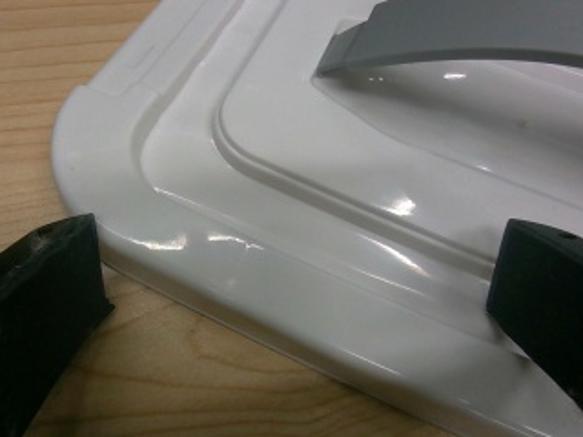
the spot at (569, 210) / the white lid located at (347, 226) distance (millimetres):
66
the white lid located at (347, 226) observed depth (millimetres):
110
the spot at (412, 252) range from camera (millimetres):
110
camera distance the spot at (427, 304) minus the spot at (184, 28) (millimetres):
-25
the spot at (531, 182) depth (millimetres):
124
